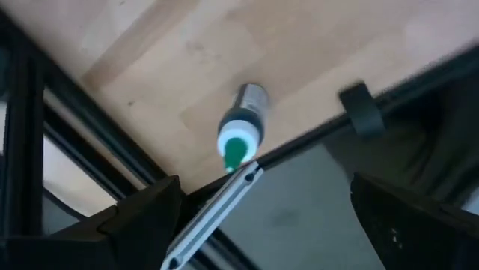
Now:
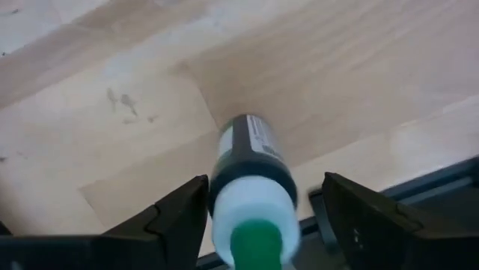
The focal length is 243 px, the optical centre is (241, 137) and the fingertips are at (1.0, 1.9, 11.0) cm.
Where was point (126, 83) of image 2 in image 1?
[196, 35]
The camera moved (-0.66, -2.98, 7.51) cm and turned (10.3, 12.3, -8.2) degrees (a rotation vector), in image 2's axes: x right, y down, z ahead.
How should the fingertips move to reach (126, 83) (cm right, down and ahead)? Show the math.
In image 1: (196, 35)
Lens distortion: small
With the camera's turn undone = (196, 35) rotated by (-10.3, -12.3, 8.2) degrees = (156, 70)
Shift in x = 156 − 126 = 30 px
Pixels from centre = 156 − 241 = -85 px
Depth = (focal length × move right − pixels from centre × move ahead) ÷ shift = (243 × (-0.66) − (-85) × 7.51) ÷ 30 = (-160.38 − (-638.35)) ÷ 30 = 477.97 ÷ 30 = 15.9 cm
Right of the camera = (x − centre x) × depth ÷ focal length = (126 − 241) × 15.9 ÷ 243 = -7.5 cm
Down from the camera = (y − centre y) × depth ÷ focal length = (83 − 137) × 15.9 ÷ 243 = -3.5 cm
From the fingertips = (right, down, depth) − fingertips = (-7.5, -3.5, 15.9) − (1.0, 1.9, 11.0) = (-8.5, -5.4, 4.9) cm
Is that point where the fingertips would close? no
